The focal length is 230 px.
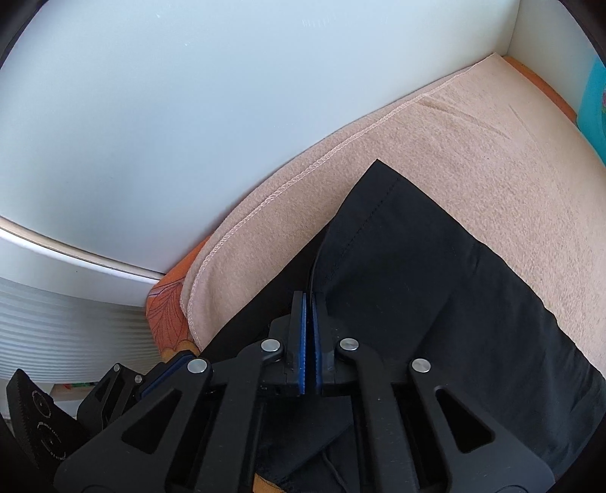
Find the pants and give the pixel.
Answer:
(435, 303)

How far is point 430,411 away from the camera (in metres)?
0.042

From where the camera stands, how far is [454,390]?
0.154 feet

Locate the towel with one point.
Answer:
(455, 152)
